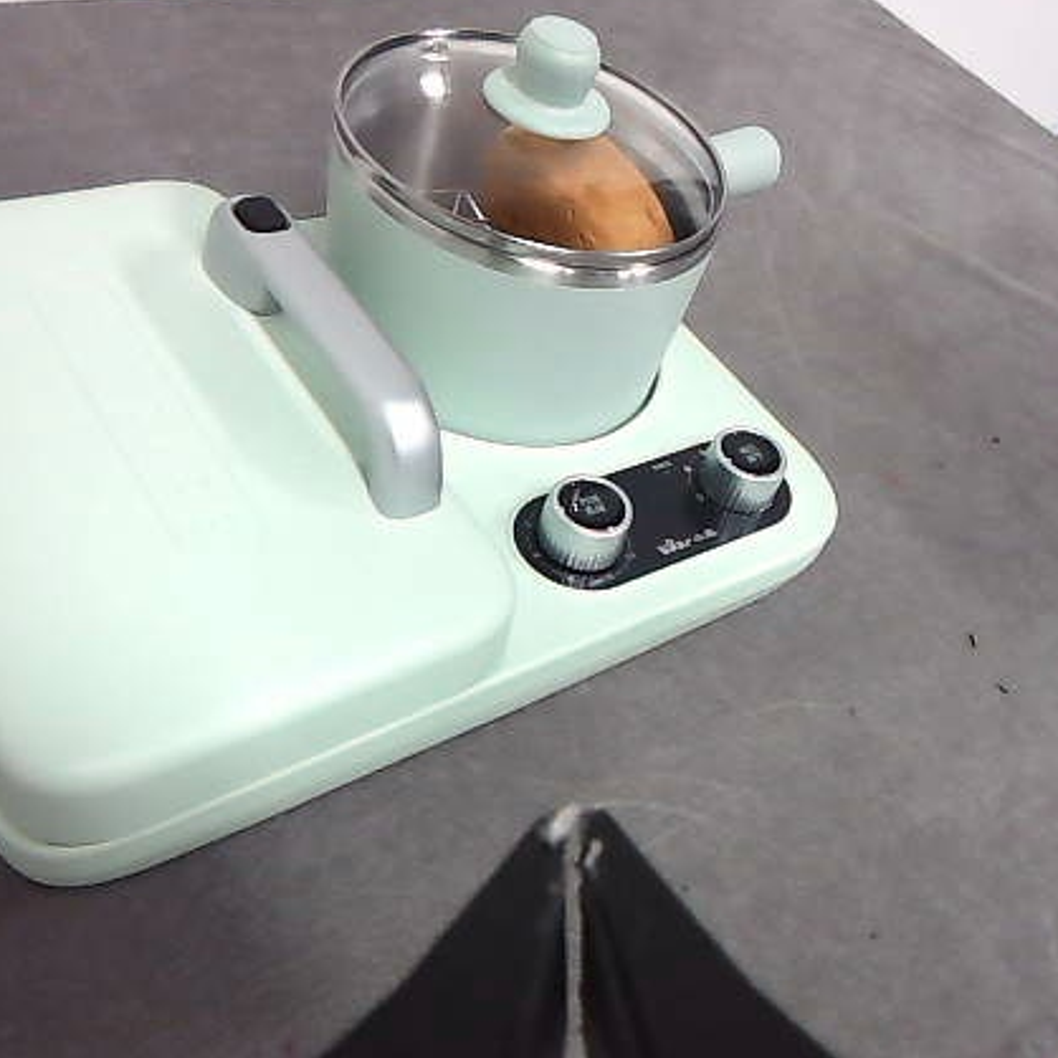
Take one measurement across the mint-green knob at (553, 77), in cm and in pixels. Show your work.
Real span ≈ 4.0 cm
Opposite edges: (489, 77), (593, 77)
Apparent span = 593 - 489 = 104 px
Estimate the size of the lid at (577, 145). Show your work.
Real span ≈ 15.4 cm
Opposite edges: (337, 126), (718, 157)
Apparent span = √((718 - 337)² + (157 - 126)²) = 382 px
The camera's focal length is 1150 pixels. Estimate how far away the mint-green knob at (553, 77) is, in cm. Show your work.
Depth = focal length × real span / apparent span = 1150 × 4.0 / 104 = 44.2 cm
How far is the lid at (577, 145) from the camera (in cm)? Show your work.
Depth = focal length × real span / apparent span = 1150 × 15.4 / 382 = 46.4 cm
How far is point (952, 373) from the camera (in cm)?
69.0
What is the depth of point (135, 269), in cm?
42.7
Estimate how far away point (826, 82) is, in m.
0.911
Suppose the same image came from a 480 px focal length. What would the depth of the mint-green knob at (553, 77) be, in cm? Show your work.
Depth = focal length × real span / apparent span = 480 × 4.0 / 104 = 18.5 cm
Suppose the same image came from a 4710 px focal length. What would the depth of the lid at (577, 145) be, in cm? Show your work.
Depth = focal length × real span / apparent span = 4710 × 15.4 / 382 = 189.9 cm
